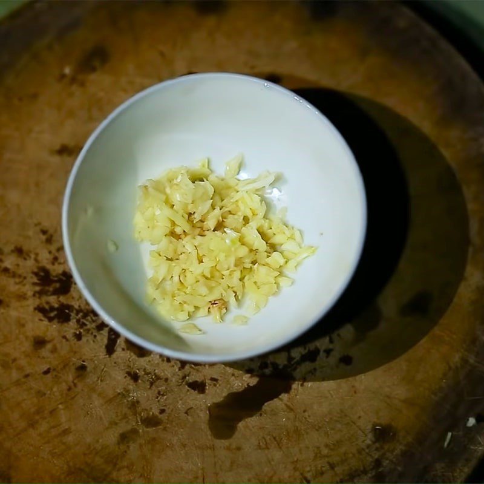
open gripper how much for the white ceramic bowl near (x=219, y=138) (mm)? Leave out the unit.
118
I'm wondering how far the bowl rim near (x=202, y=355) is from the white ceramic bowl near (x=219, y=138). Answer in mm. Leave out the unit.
99
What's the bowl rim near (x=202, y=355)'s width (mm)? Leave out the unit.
110
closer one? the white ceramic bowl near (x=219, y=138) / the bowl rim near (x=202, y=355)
bowl rim
